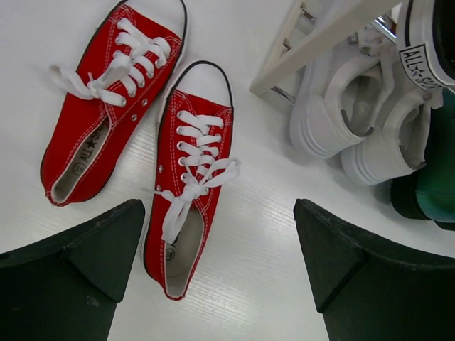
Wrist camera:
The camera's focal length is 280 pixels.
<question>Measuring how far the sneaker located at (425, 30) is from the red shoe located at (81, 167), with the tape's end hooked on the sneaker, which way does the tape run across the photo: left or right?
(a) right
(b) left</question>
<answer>(b) left</answer>
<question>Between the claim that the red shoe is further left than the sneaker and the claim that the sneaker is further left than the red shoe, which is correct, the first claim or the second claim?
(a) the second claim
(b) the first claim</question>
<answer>(b) the first claim</answer>
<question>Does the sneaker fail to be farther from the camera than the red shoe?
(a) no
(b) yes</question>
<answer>(b) yes</answer>
